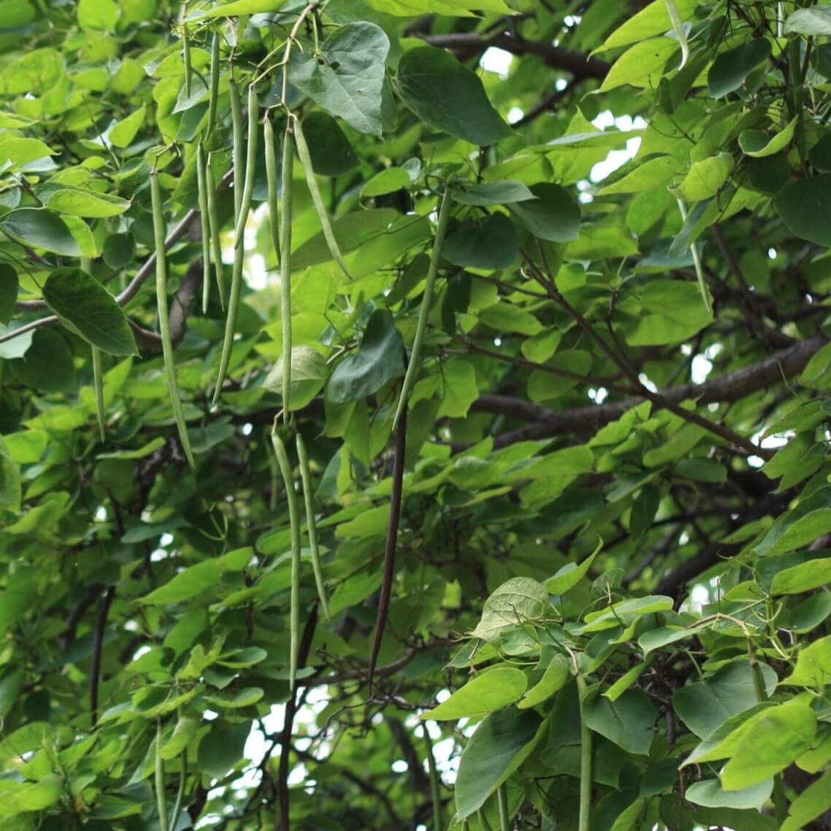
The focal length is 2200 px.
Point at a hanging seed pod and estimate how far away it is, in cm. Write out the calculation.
Location: (167, 316)
Opposite edges: (152, 170), (191, 466)
Apparent size = sqrt((191 - 152)^2 + (466 - 170)^2) = 299 px
Actual size: about 27.2 cm
Depth = focal length * actual size / apparent size = 2200 * 27.2 / 299 = 200.1 cm
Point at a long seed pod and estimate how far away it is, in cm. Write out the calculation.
Location: (240, 240)
Opposite edges: (213, 407), (252, 82)
Apparent size = sqrt((252 - 213)^2 + (407 - 82)^2) = 327 px
Actual size: about 28.4 cm
Depth = focal length * actual size / apparent size = 2200 * 28.4 / 327 = 191.1 cm
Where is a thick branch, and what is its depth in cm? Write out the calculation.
Location: (666, 396)
Opposite edges: (472, 409), (824, 343)
Apparent size = sqrt((824 - 472)^2 + (409 - 343)^2) = 358 px
Actual size: about 41.0 cm
Depth = focal length * actual size / apparent size = 2200 * 41.0 / 358 = 252.0 cm
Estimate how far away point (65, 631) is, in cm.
285.2
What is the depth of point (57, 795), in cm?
232.9
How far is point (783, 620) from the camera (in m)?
1.878
